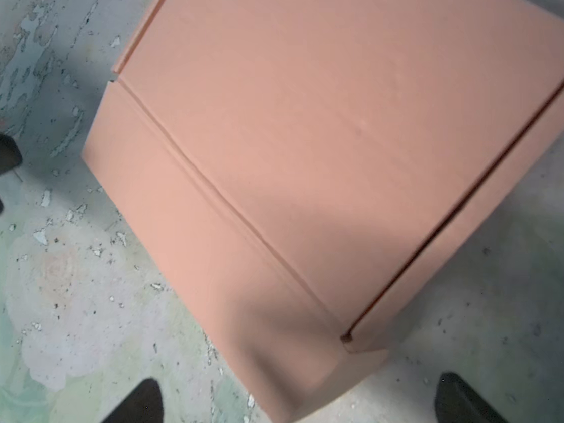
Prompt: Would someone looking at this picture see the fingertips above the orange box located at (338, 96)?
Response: no

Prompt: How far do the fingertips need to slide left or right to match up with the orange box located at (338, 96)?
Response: right: 1.5 cm

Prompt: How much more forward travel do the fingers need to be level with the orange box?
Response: 4.5 cm

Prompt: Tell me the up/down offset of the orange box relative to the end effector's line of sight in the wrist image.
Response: up: 6.7 cm

